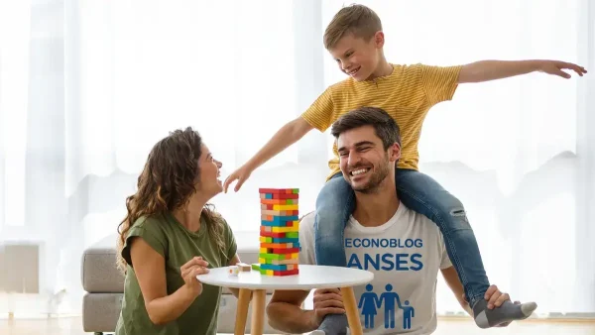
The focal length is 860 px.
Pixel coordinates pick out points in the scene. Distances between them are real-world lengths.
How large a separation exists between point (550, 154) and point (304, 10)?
155cm

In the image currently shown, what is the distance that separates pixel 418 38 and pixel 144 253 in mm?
2725

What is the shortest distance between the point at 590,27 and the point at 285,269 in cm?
309

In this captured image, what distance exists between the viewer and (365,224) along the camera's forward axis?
2545 mm

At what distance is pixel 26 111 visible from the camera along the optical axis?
491 centimetres

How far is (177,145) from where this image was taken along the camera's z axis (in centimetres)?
245

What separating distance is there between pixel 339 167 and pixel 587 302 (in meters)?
2.43

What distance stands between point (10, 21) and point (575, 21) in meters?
3.15

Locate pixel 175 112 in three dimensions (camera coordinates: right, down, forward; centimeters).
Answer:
(-69, -31, 485)

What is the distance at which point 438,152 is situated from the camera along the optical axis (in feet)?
15.2

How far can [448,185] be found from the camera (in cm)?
463

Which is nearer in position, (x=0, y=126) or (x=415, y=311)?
(x=415, y=311)

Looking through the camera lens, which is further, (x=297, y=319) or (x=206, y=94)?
(x=206, y=94)

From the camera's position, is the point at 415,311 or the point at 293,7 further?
the point at 293,7

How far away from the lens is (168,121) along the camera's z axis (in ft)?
16.0

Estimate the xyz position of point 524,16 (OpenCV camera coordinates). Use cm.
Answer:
(121, -81, 458)

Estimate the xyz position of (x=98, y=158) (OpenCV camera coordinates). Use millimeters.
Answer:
(-1133, -54, 4887)

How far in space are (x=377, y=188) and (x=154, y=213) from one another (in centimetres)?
64

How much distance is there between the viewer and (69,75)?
4.89 m

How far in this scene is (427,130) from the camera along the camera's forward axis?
15.2 ft

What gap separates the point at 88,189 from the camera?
16.1 feet
